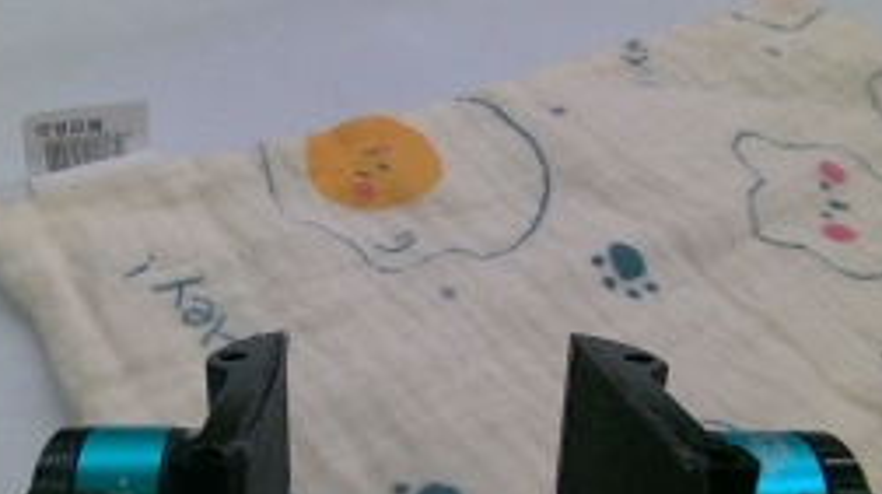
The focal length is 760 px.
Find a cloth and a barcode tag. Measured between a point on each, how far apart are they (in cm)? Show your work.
Cloth: at (743, 197), depth ≈ 21.1 cm
Barcode tag: at (89, 134), depth ≈ 20.0 cm
Offset in the image plane ≈ 17.9 cm
Depth offset = 21.1 − 20.0 = 1.1 cm
Straight-line distance = √(offset in the image plane² + depth offset²) = √(17.9² + 1.1²) = 17.9 cm
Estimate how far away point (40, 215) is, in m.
0.181
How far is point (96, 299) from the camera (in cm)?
16.7
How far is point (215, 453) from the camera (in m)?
0.073
